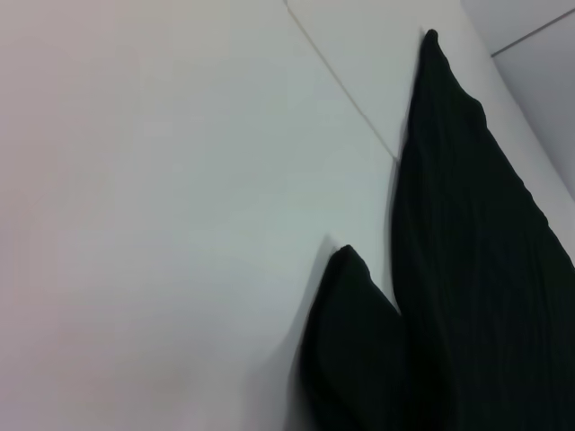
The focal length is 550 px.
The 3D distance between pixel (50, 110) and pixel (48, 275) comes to 5.7 cm.
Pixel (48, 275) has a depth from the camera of 15.8 cm.
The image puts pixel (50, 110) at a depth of 18.1 cm.
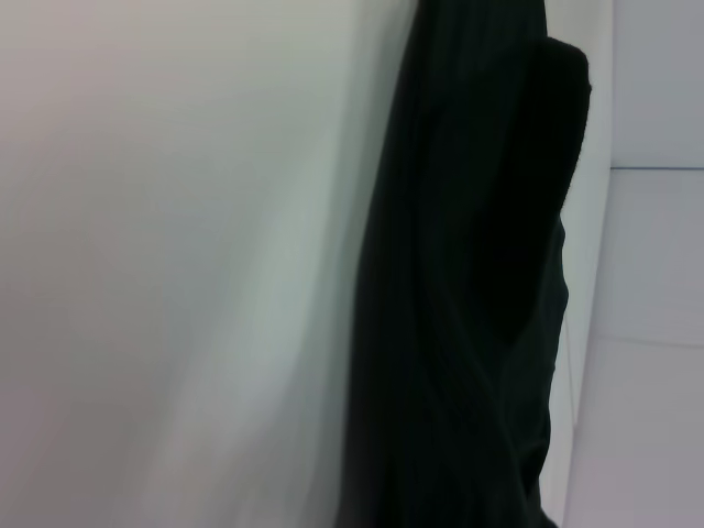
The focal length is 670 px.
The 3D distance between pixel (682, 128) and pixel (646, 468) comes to 59.8 cm.
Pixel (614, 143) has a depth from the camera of 126.3 cm.
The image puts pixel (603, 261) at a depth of 120.3 cm.
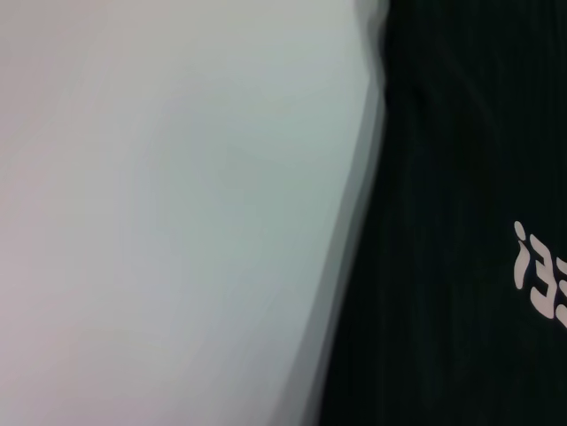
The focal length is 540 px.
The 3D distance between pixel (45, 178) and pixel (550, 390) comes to 31.6 cm.
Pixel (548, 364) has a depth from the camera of 33.9 cm.
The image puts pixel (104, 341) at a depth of 14.8 cm.
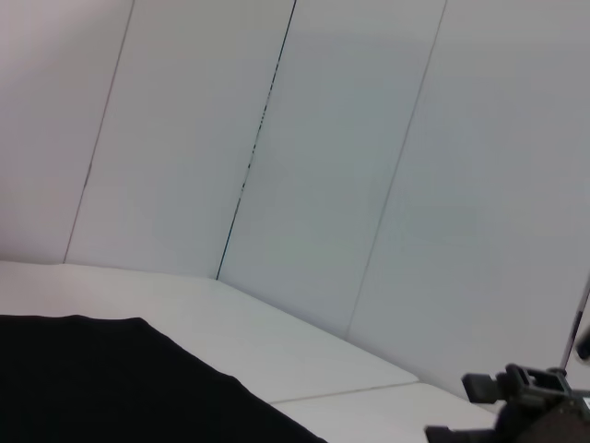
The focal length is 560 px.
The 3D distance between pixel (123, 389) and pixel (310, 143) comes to 75.2 cm.
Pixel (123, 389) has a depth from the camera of 58.2 cm.
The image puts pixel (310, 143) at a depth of 121.4 cm.
